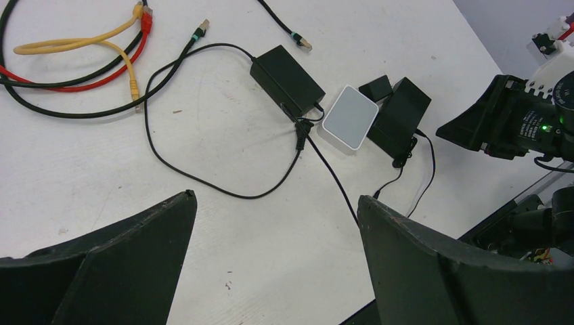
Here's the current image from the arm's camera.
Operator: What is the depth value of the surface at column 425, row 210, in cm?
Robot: 47.5cm
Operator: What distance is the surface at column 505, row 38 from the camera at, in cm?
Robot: 67.4cm
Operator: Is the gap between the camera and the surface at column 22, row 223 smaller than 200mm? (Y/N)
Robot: N
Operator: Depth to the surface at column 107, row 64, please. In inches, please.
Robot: 15.4in
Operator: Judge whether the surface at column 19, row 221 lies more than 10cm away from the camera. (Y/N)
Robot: Y
